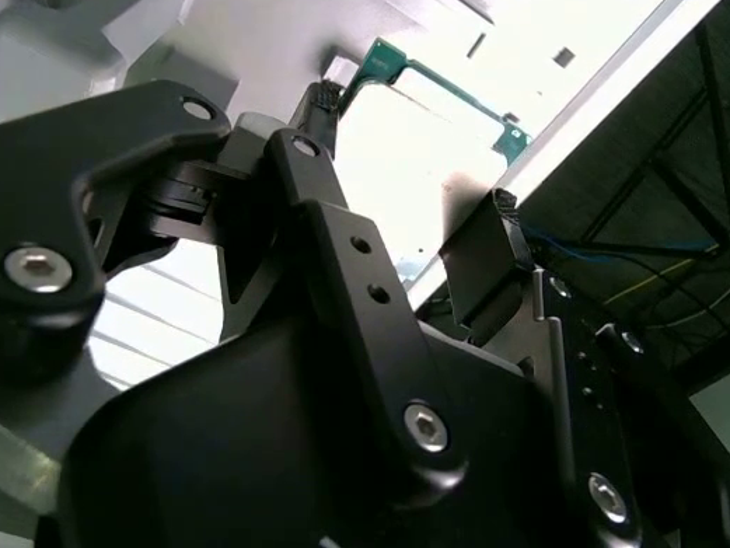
Q: i need the depth for the spot at 341,196
Give it in mm. Leave out the unit.
A: 107
Q: i need the depth for the spot at 580,342
Give it in mm. Leave out the unit.
A: 108
Q: i need the depth for the spot at 470,274
Give it in mm. Leave out the unit.
A: 154
Q: i need the depth for the spot at 457,157
Give it in mm. Leave out the unit.
A: 156
